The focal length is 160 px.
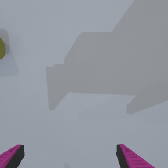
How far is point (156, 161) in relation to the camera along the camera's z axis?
15.3 cm

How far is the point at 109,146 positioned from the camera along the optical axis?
0.152m

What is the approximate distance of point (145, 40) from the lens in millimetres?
126

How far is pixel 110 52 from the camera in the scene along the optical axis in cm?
13.0

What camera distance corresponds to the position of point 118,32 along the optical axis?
0.126 m

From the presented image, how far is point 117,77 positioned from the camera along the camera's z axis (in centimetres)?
13.5
